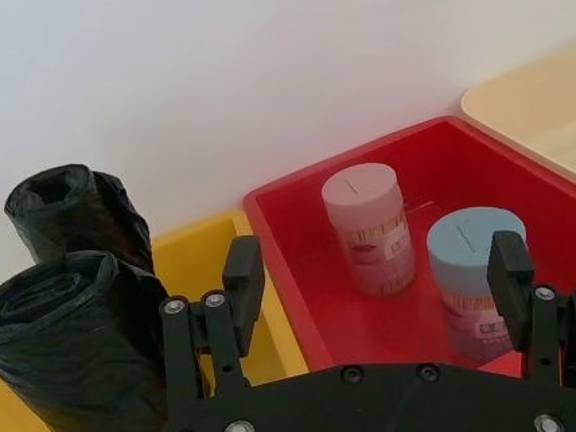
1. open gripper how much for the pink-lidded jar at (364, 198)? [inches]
2 in.
